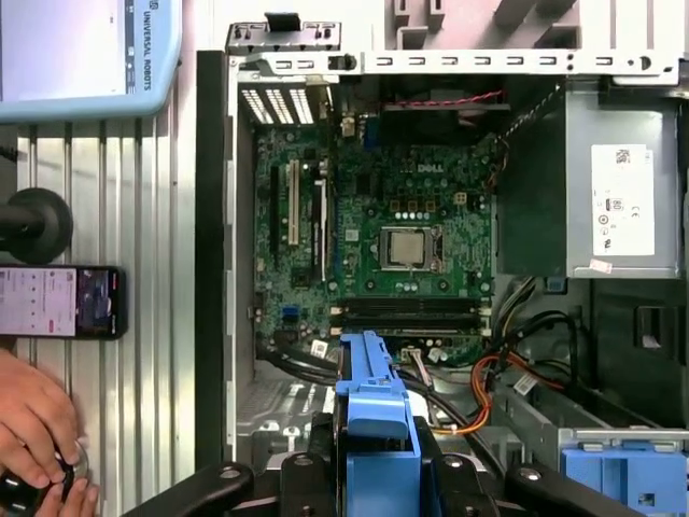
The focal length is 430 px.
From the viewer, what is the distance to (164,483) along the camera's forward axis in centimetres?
46.3

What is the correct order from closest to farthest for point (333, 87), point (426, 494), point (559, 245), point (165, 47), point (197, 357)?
point (426, 494) → point (197, 357) → point (559, 245) → point (333, 87) → point (165, 47)

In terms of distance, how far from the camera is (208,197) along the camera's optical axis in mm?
287

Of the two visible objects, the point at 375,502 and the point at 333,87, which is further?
the point at 333,87

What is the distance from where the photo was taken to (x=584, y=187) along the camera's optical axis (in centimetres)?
29.7

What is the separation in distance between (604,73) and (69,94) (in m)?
0.484

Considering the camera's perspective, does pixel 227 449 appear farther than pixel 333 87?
No

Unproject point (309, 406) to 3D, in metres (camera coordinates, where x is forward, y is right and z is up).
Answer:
(0.354, -0.029, -0.119)

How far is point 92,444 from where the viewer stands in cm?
46.4

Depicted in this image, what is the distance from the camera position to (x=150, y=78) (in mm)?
421

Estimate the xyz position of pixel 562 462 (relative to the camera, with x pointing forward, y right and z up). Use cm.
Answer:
(29.0, 15.0, -13.7)

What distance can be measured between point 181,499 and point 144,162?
0.445 metres

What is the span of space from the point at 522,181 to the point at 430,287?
5.29 inches

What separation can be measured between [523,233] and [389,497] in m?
0.311

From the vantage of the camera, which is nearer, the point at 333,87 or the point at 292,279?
the point at 333,87

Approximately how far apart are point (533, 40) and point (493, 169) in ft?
0.488

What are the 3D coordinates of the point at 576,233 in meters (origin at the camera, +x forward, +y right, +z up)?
(0.296, 0.162, 0.022)

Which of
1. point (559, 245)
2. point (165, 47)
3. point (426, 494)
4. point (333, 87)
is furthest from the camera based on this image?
point (165, 47)

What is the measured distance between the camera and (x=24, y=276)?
455 mm

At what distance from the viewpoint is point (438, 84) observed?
0.297m

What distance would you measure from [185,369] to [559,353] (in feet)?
1.310

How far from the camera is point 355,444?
0.411 feet

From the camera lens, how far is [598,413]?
0.352 meters
